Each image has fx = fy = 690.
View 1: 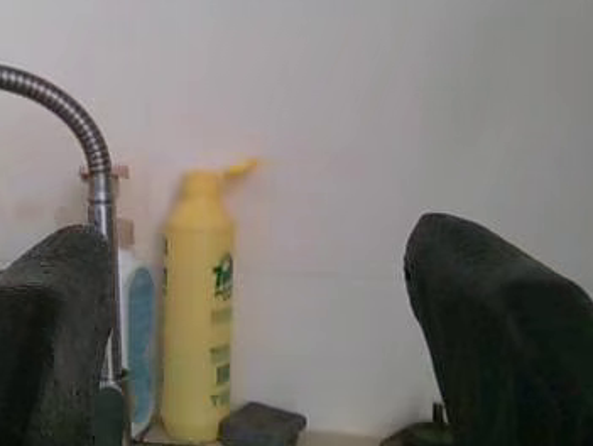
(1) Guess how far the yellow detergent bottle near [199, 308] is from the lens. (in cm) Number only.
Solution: 48.4
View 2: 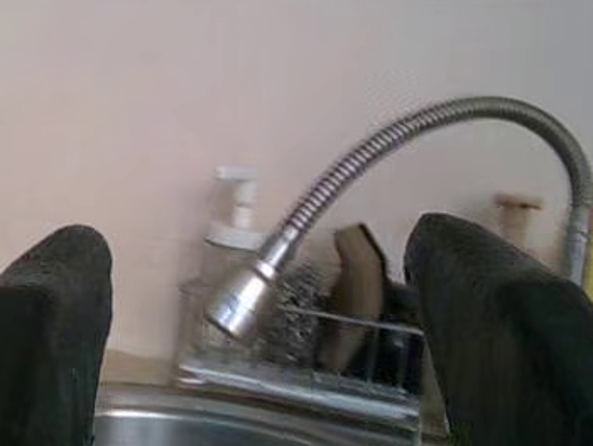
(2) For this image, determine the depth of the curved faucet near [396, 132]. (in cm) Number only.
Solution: 42.1
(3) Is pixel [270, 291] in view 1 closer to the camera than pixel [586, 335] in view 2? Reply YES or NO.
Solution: NO
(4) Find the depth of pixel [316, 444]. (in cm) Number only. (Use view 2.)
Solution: 51.5
